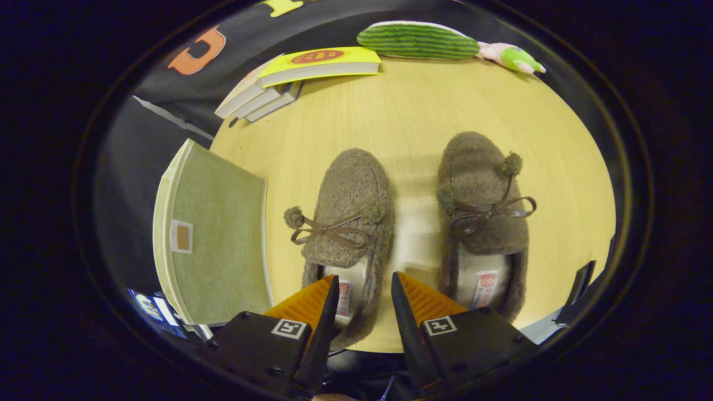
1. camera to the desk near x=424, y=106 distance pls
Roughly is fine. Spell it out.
twenty-four centimetres
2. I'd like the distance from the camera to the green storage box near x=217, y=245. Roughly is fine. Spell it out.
eighteen centimetres
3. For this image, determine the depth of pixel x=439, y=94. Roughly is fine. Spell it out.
twenty-three centimetres
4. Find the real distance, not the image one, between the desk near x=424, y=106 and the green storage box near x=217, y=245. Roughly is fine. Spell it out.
thirty-eight centimetres
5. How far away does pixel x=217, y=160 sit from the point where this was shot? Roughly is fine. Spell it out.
nineteen centimetres
